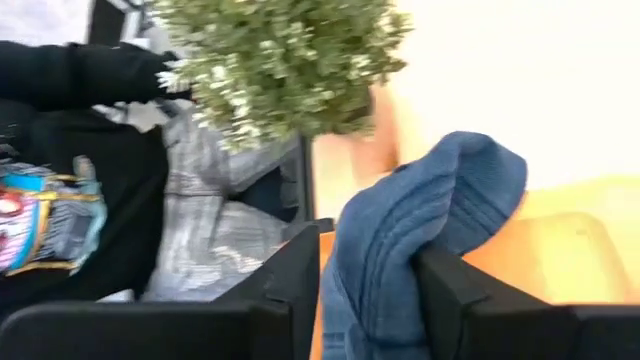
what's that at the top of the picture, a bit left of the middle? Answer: a bushy green and white plant
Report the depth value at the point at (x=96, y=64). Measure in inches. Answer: 22.1
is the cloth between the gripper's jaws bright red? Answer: no, it's blue
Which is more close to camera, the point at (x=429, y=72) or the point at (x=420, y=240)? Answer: point at (x=420, y=240)
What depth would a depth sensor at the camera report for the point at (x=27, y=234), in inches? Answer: 15.3
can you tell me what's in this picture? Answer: a black gripper holds a folded blue cloth over an orange surface, with a leafy plant behind it and someone in dark clothes with a colorful print on the left.
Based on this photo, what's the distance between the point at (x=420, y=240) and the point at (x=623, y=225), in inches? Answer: 9.5
